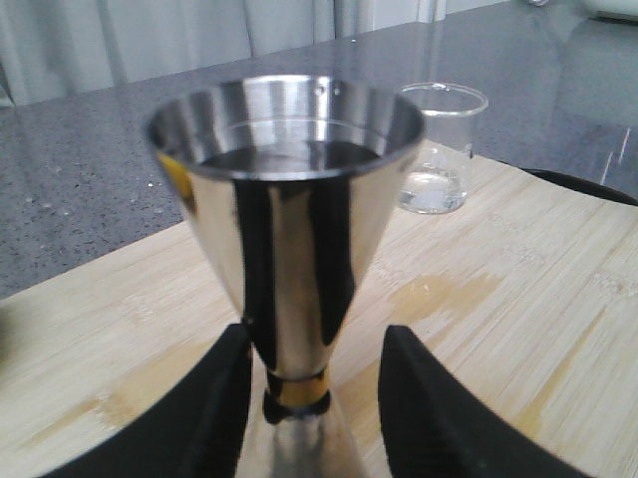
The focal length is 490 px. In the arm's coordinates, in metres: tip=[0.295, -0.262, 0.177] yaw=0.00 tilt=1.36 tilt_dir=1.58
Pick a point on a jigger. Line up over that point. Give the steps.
Jigger: pixel (289, 199)
Spot straight below the gripper: (317, 358)
Offset right in the picture: about -0.003 m
Offset up in the picture: about -0.024 m (as if seen from straight overhead; perspective puts the point's pixel above the landing spot)
Picture right, in the arm's axes = (cos(yaw), sin(yaw)) = (cos(0.00), sin(0.00)) = (1.000, 0.000)
Picture up, in the arm's axes = (-sin(yaw), cos(yaw)) = (0.000, 1.000)
Move = offset right * picture right + offset up * picture up = -0.003 * (1.000, 0.000) + (-0.024) * (0.000, 1.000) = (-0.003, -0.024) m
Goal = tip + move = (0.295, -0.262) + (-0.003, -0.024) = (0.292, -0.286) m
Distance to move = sqrt((-0.003)^2 + (-0.024)^2) = 0.024 m
Lined up before moving (within 0.02 m)? 0.024 >= 0.02, so no
